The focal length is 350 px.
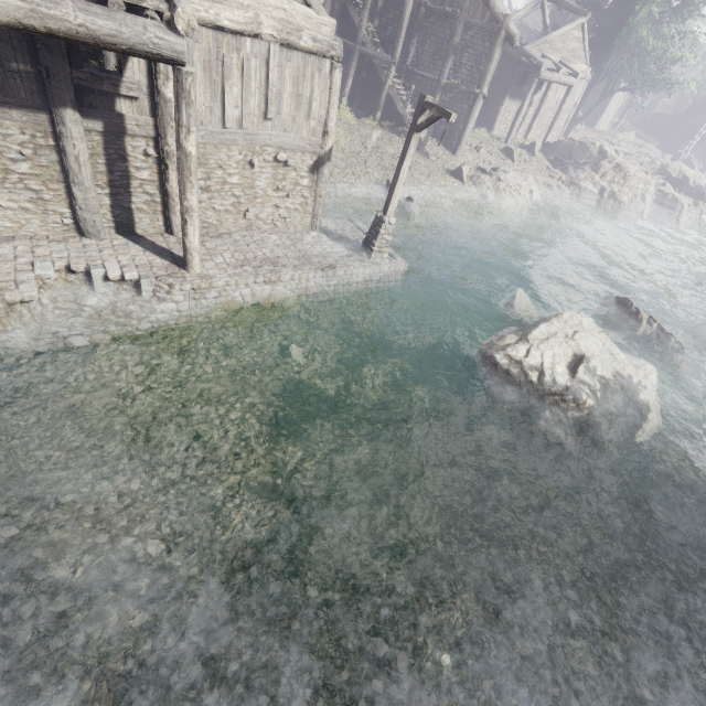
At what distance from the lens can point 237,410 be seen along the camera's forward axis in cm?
830

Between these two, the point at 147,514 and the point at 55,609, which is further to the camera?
the point at 147,514

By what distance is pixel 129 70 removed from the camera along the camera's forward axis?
26.1ft

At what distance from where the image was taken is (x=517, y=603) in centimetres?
659

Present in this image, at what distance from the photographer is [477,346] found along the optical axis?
40.6 ft

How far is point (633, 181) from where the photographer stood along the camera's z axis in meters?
28.8

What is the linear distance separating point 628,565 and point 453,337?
7.44 metres

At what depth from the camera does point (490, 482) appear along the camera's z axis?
27.8 ft

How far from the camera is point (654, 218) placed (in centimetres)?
3244

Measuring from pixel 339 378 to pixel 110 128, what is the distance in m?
8.24

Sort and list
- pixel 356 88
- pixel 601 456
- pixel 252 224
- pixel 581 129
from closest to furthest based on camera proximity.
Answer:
pixel 601 456 → pixel 252 224 → pixel 356 88 → pixel 581 129

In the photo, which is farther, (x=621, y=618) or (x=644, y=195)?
(x=644, y=195)

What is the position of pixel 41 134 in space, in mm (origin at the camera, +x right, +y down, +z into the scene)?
(-6945, -4880, 7867)

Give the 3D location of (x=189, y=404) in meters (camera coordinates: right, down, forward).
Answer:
(-3.78, 1.18, 8.14)

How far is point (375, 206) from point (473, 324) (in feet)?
27.2

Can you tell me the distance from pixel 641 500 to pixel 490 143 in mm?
26161

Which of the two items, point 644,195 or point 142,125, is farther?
point 644,195

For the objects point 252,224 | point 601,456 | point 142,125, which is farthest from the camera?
point 252,224

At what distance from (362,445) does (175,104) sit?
27.3 ft

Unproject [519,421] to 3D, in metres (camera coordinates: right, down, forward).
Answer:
(4.68, 1.94, 9.95)

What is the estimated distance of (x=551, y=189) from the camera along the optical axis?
26.5 meters

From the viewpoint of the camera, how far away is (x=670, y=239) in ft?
94.9

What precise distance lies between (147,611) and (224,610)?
1.13 meters
